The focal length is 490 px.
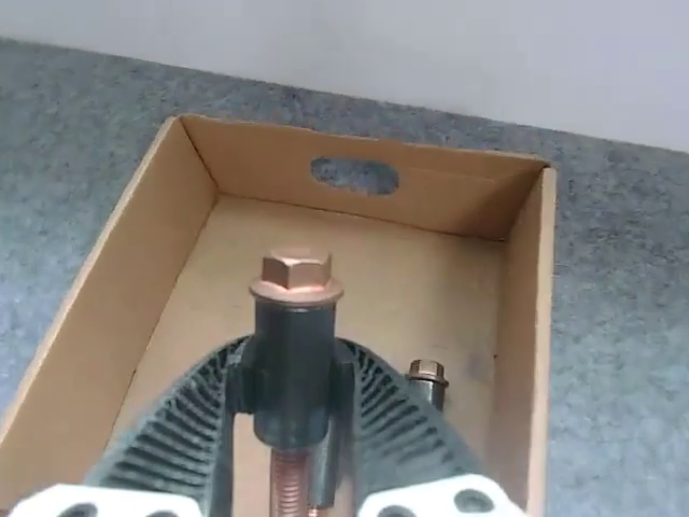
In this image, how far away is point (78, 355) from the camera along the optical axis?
212mm

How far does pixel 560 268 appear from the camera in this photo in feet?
0.865

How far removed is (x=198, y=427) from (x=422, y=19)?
0.813ft

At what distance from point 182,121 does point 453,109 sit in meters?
0.171

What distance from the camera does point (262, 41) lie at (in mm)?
322

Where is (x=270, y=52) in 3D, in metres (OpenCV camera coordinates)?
(-0.045, -0.132, 0.328)

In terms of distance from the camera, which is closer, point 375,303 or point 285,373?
point 285,373

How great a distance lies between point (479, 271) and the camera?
10.46 inches

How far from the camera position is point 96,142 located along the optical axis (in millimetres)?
341

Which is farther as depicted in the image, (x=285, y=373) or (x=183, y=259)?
(x=183, y=259)

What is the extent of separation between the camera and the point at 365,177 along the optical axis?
0.994 feet

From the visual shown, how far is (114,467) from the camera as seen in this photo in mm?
79

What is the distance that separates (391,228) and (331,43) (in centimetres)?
12.2

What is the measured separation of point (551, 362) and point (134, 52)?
0.355 meters

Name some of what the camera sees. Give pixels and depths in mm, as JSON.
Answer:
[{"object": "cardboard box", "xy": [141, 270], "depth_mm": 244}, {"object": "black sleeve", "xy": [292, 357], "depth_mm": 108}, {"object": "copper bolt", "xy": [296, 276], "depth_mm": 107}]

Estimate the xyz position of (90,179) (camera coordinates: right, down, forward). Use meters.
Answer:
(-0.163, -0.047, 0.326)

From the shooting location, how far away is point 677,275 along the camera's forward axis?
25.5cm

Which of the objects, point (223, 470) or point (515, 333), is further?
point (515, 333)
